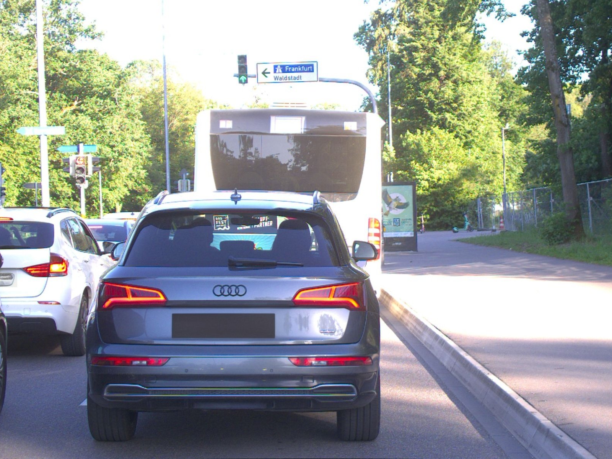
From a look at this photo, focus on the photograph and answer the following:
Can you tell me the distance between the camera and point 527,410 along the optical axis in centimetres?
907

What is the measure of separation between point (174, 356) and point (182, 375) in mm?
163

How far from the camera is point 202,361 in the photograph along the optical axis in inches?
303

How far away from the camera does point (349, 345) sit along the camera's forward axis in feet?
25.2

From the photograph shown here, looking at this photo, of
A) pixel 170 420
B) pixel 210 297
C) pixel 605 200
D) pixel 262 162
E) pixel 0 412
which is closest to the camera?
pixel 210 297

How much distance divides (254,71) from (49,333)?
958 inches

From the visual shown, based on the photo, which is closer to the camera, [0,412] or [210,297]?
[210,297]

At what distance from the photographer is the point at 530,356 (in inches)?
473

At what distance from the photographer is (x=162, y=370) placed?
24.7 ft

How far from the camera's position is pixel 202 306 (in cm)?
771

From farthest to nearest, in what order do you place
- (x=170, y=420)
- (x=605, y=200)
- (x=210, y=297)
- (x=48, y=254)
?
(x=605, y=200) → (x=48, y=254) → (x=170, y=420) → (x=210, y=297)

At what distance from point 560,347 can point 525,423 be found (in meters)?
3.92

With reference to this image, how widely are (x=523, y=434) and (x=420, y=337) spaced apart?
690 cm

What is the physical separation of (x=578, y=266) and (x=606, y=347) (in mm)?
16047

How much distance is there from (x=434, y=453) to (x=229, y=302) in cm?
153

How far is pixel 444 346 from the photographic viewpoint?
551 inches

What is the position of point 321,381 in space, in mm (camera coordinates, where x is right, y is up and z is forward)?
(88, -878, 7614)

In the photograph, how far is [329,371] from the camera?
7648 mm

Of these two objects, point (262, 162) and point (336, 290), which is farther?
point (262, 162)

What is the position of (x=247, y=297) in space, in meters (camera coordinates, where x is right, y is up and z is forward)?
(-0.34, -0.40, 7.68)

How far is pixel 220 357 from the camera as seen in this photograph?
770cm

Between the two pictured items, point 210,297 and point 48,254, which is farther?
point 48,254

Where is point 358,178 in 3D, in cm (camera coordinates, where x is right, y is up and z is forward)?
(70, 66, 1729)
